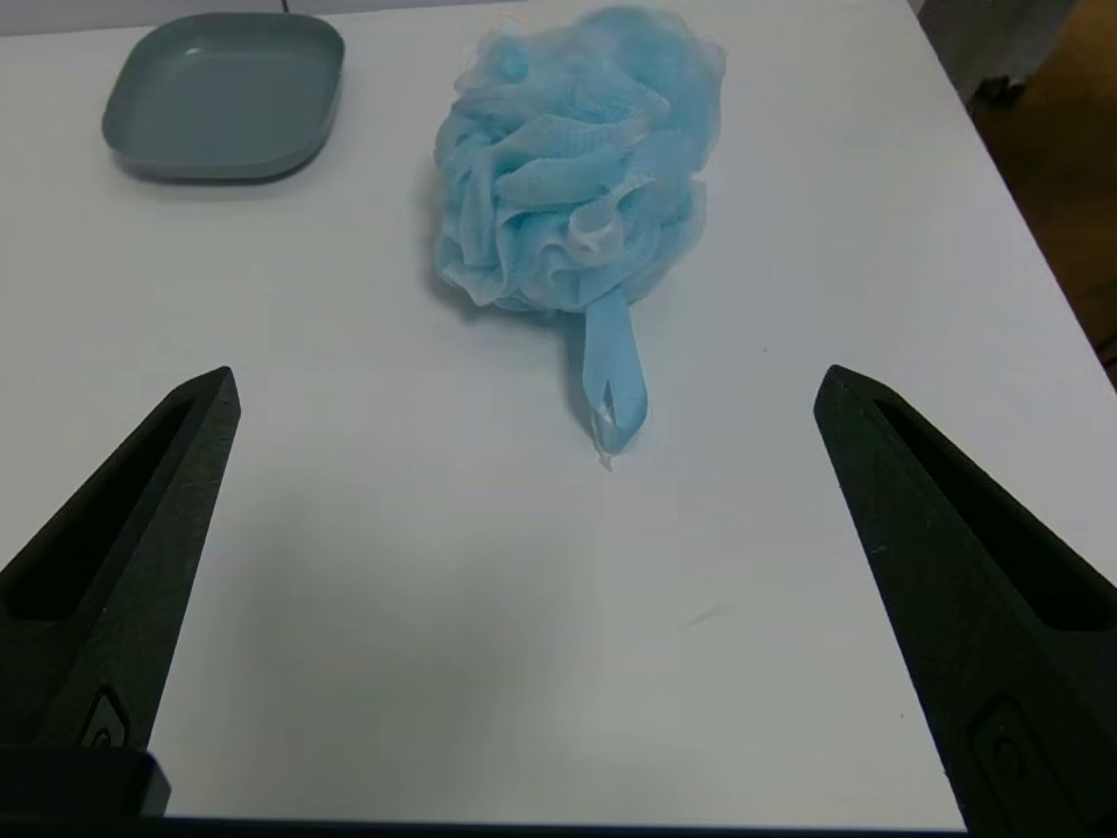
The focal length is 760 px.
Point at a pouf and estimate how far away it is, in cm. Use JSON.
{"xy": [570, 164], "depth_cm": 29.4}
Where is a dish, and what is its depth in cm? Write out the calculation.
Pixel: (226, 94)
Edges: (108, 97), (338, 97)
Size in pixels = 338 - 108 = 230 px
Real size ≈ 13.1 cm
Distance = focal length × real size / size in pixels = 760 × 13.1 / 230 = 43.3 cm
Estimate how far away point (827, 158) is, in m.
0.412
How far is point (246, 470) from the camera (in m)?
0.336
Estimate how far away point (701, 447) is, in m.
0.332
